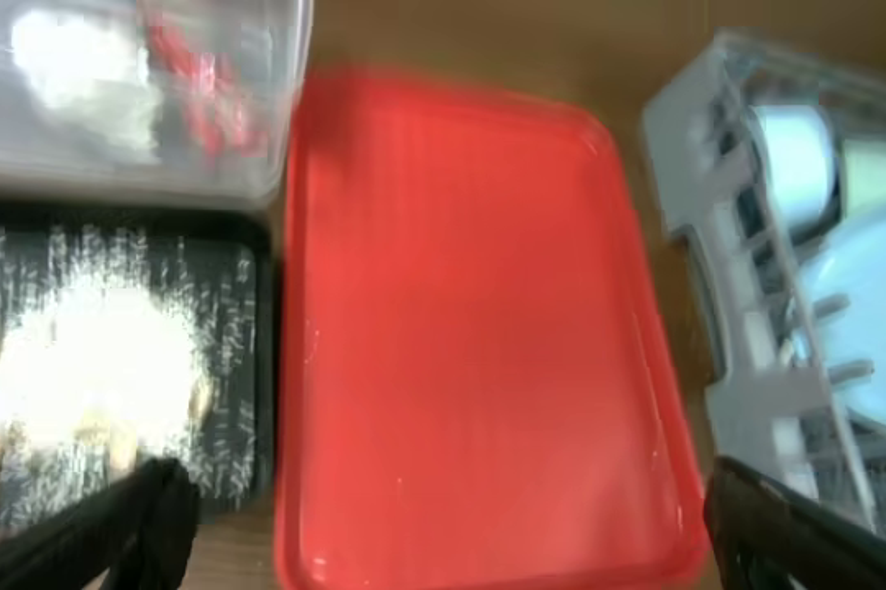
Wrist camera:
Ignoring left-right and up-down, how far ahead of the fingers along the gripper's pointing direction is the black tray at x=205, y=243? A rough figure will do. Use a full sentence. Answer: In the pointing direction, the distance still to close between the jaws and the black tray at x=205, y=243 is 26 cm.
By how much, and which way, is the black tray at x=205, y=243 off to the side of the gripper? A rough figure will do. Use a full sentence. Answer: In the left-right direction, the black tray at x=205, y=243 is displaced from the claw by 16 cm left.
